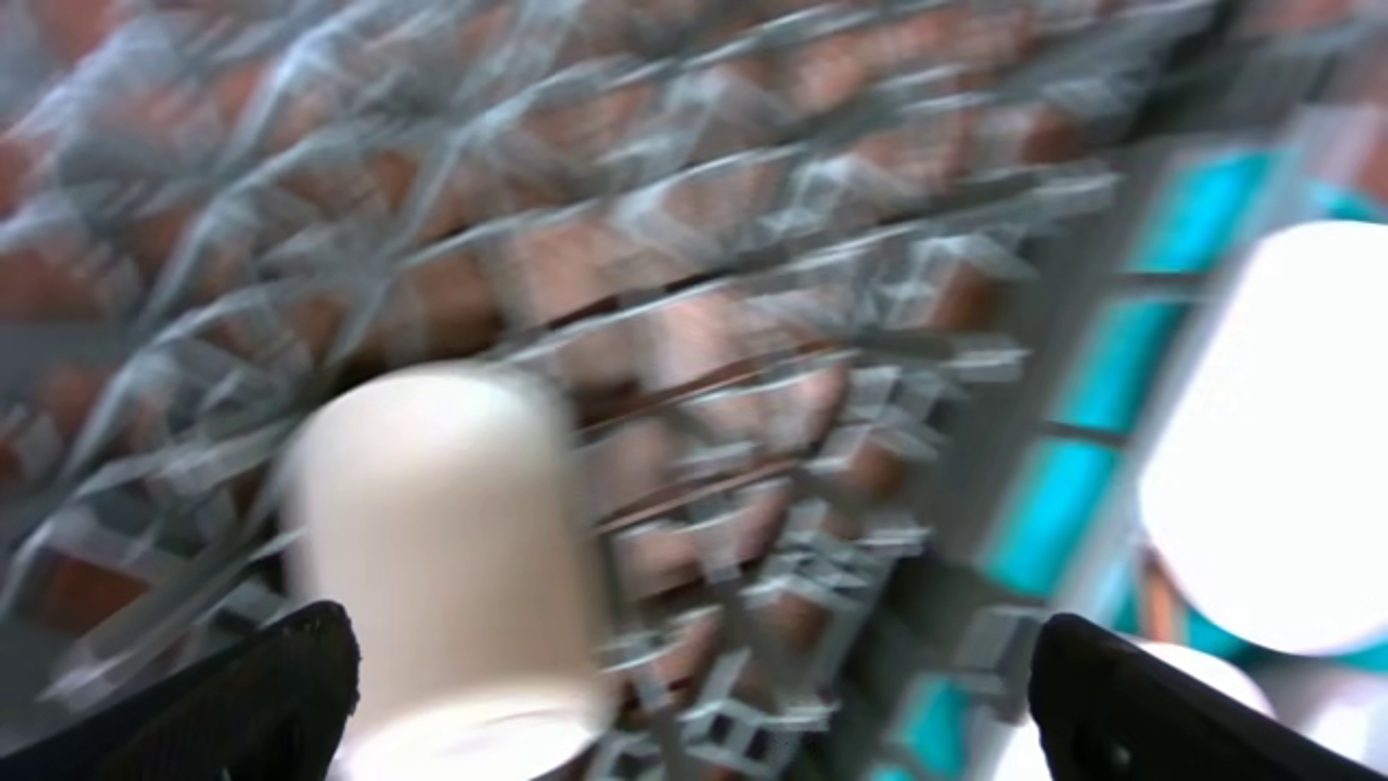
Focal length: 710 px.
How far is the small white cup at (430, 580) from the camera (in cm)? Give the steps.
Actual span ≈ 5.7 cm
Opposite edges: (327, 598), (586, 554)
Span in pixels = √((586 − 327)² + (598 − 554)²) = 263 px
Distance from the camera = focal length × actual span ÷ span in pixels = 710 × 5.7 ÷ 263 = 15.4 cm
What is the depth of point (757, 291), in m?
0.254
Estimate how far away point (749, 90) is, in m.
0.241
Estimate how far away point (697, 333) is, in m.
0.254
